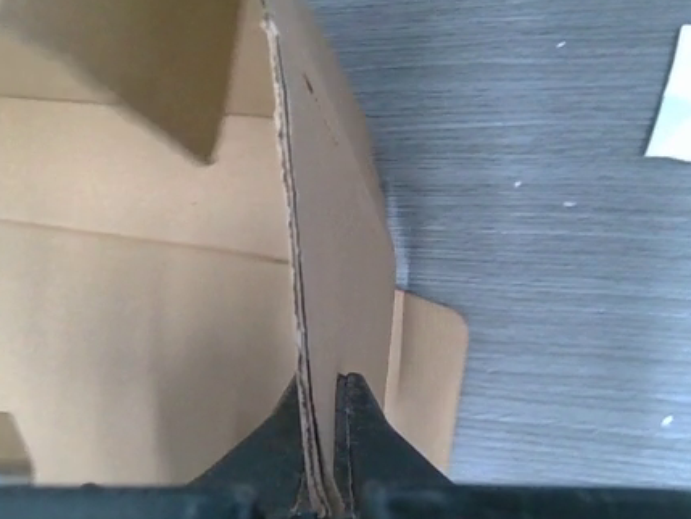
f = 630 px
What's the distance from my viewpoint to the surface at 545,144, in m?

0.255

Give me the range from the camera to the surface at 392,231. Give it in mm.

268

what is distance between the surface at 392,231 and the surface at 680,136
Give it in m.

0.115

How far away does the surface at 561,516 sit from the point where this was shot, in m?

0.033

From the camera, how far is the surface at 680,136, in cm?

23.9

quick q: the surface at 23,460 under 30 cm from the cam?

yes

